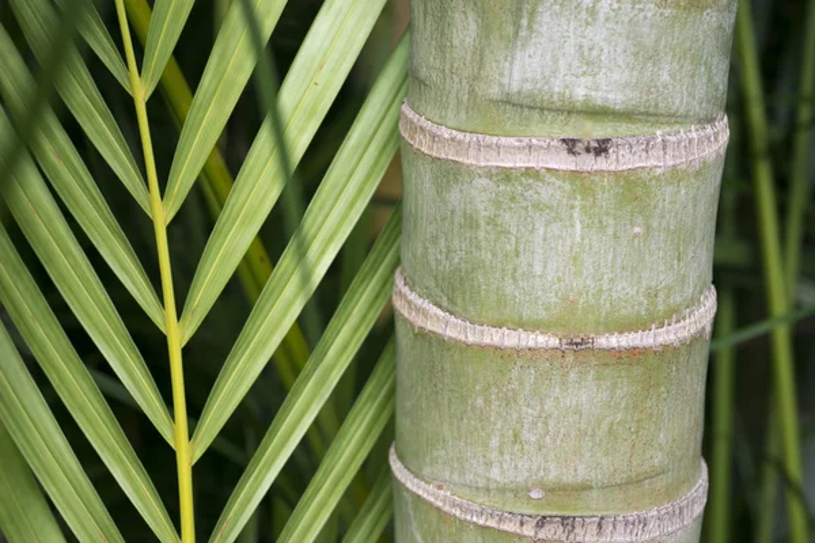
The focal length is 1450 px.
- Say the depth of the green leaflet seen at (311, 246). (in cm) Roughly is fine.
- about 59 centimetres
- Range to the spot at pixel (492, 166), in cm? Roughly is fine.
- about 51 centimetres
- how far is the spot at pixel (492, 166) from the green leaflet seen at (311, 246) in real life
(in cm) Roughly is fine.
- about 11 centimetres
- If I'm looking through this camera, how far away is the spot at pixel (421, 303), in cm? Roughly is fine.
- about 56 centimetres
